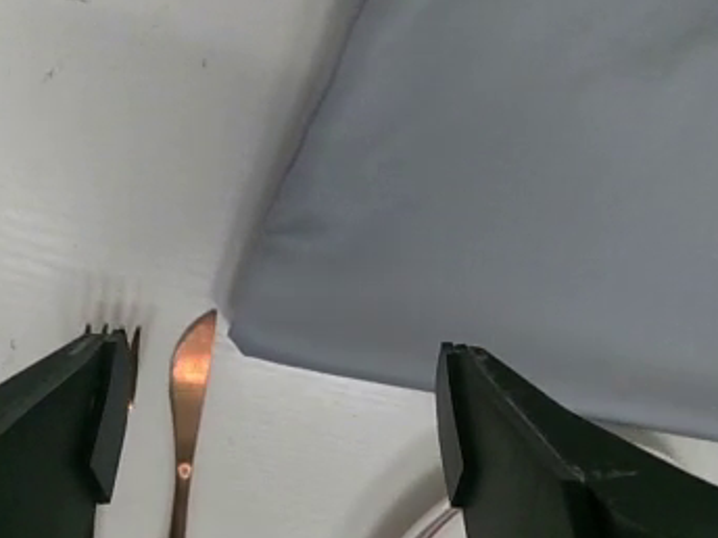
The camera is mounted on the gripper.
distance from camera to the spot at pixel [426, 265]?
13.2 inches.
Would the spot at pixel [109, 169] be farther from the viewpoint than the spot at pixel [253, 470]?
No.
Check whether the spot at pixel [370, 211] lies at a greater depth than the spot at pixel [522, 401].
Yes.
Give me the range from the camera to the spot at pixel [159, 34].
10.5 inches.
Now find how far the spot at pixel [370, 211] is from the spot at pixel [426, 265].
1.4 inches.
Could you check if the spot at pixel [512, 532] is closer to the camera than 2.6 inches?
No.
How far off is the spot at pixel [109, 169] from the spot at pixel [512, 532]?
8.5 inches.
